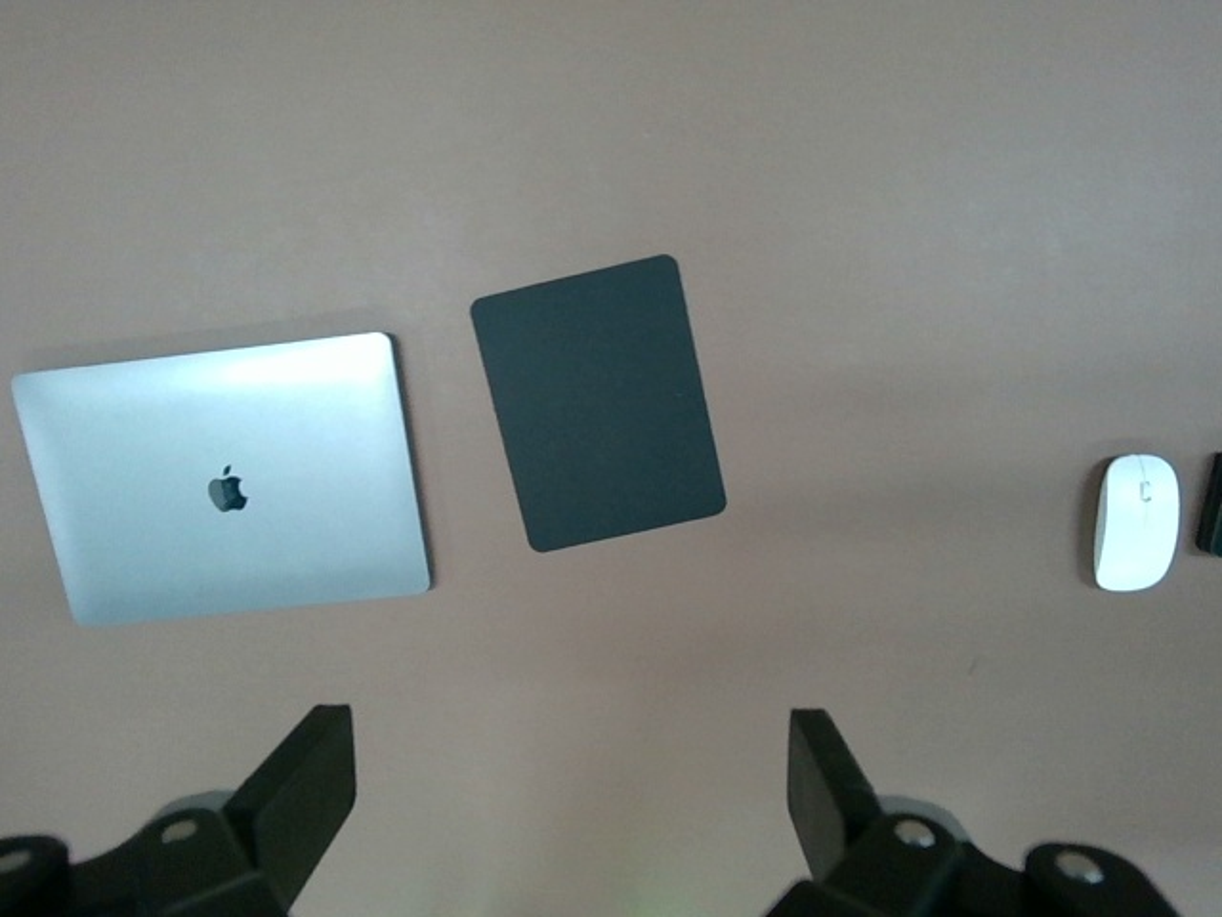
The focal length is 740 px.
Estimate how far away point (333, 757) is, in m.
0.142
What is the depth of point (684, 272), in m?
0.567
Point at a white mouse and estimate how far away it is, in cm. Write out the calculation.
Location: (1138, 497)
Endpoints: (1133, 588), (1143, 455)
Size in the image = sqrt((1143 - 1133)^2 + (588 - 455)^2) = 133 px
Physical size: about 11.0 cm
Depth = focal length * physical size / size in the image = 740 * 11.0 / 133 = 61.2 cm
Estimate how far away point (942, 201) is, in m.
0.557
